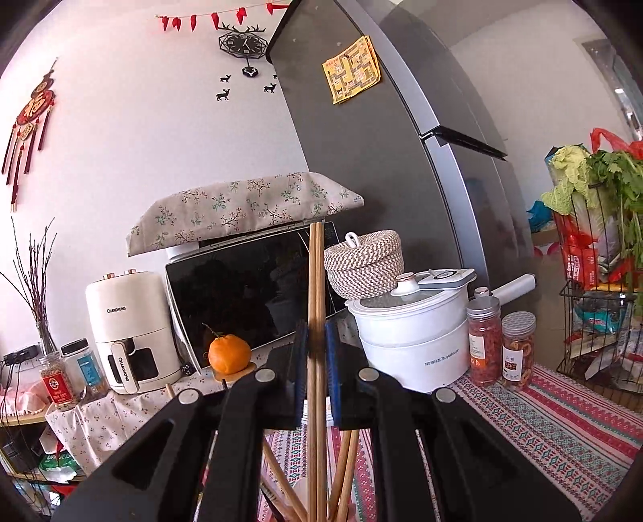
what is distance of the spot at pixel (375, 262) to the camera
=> Around 43.6 centimetres
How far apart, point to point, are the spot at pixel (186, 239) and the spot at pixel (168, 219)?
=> Around 6.2 centimetres
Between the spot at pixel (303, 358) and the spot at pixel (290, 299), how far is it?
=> Around 51.9 centimetres
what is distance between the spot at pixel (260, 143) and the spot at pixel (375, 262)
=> Around 78.9 centimetres
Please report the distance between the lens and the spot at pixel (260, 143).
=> Around 93.5 centimetres
